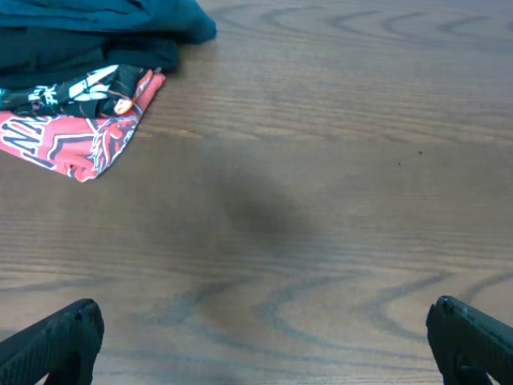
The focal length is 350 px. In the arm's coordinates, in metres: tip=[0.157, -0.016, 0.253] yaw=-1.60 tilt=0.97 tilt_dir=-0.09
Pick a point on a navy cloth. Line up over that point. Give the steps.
Navy cloth: pixel (176, 17)
Spot straight below the gripper: (239, 365)
Gap right in the picture: about -0.090 m
Gap up in the picture: about 0.354 m
Picture right, in the arm's axes = (cos(yaw), sin(yaw)) = (cos(-1.60), sin(-1.60)) = (-0.029, -1.000)
Picture up, in the arm's axes = (-sin(yaw), cos(yaw)) = (1.000, -0.029)
Move = gap right * picture right + gap up * picture up = -0.090 * (-0.029, -1.000) + 0.354 * (1.000, -0.029) = (0.357, 0.080) m
Target = tip + move = (0.157, -0.016) + (0.357, 0.080) = (0.514, 0.064) m
Distance to move = sqrt(0.357^2 + 0.080^2) = 0.366 m
Already lined up (within 0.02 m)? 0.366 >= 0.02, so no
